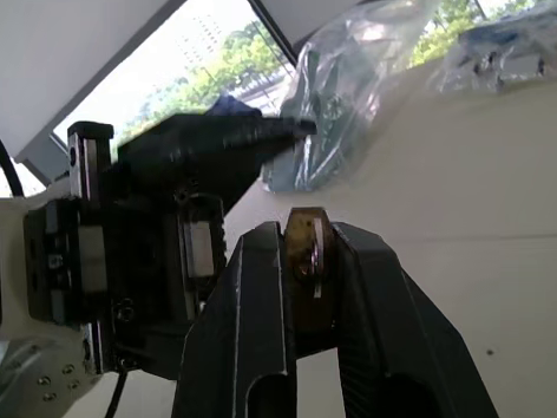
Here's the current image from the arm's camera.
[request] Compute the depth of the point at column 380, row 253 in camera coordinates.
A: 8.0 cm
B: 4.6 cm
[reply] A: 8.0 cm
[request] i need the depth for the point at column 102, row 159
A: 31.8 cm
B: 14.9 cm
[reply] B: 14.9 cm
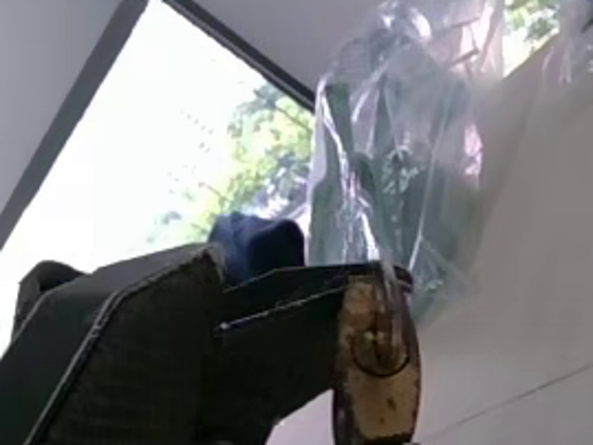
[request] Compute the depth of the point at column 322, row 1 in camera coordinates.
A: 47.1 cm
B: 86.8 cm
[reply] B: 86.8 cm
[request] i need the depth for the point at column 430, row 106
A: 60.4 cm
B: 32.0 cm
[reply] A: 60.4 cm
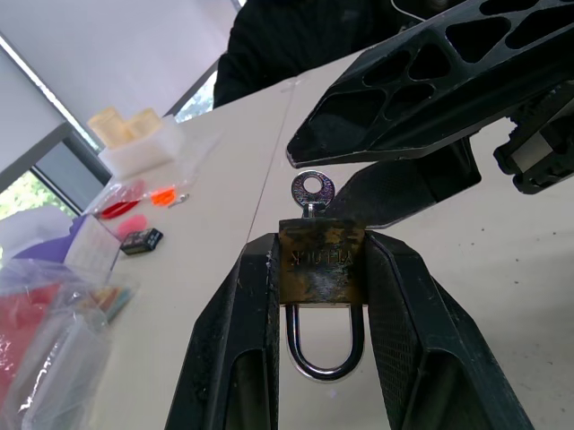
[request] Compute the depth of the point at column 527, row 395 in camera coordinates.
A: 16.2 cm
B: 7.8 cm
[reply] A: 16.2 cm
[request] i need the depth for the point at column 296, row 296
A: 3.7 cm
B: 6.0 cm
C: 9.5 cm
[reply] C: 9.5 cm
